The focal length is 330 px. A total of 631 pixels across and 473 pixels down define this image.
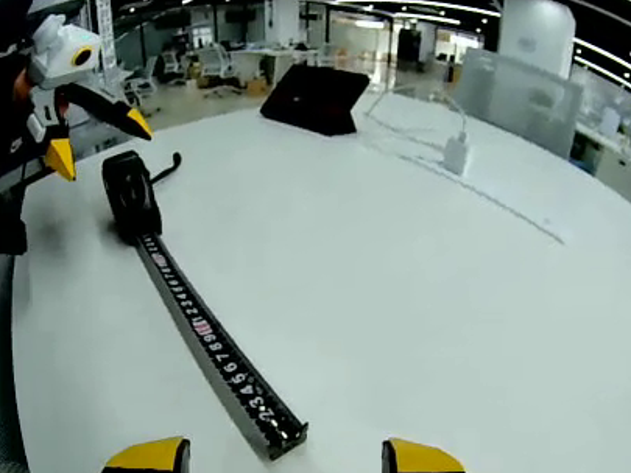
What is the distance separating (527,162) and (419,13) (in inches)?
224.60

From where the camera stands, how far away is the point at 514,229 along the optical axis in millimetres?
351

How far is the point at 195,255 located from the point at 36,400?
18.6 centimetres

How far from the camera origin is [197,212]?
1.134ft

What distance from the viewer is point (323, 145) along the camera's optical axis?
0.529 metres

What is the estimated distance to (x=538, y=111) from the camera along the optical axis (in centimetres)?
86.9

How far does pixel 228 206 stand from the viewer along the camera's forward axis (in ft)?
1.168

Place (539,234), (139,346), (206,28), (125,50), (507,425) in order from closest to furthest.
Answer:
(507,425)
(139,346)
(539,234)
(125,50)
(206,28)

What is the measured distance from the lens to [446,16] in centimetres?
435.1

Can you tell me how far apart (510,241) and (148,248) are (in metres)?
0.381

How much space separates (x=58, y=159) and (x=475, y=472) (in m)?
0.443

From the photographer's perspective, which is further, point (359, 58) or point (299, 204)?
point (359, 58)

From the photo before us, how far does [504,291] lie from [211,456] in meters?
0.267

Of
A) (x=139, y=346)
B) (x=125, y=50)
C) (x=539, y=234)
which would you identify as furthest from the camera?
(x=125, y=50)

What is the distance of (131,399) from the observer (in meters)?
0.166

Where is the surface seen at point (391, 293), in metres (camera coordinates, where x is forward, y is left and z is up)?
(0.255, -0.061, -0.044)

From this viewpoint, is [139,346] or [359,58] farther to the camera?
[359,58]

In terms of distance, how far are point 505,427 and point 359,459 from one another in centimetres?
10.0

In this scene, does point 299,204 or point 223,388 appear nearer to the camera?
point 223,388

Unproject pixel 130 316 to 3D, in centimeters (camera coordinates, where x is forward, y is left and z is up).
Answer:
(22.1, 14.3, -5.9)

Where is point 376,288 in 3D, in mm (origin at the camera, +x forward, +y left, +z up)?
(259, -49, -41)

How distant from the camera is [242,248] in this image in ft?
0.965

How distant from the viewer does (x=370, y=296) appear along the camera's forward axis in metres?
0.251
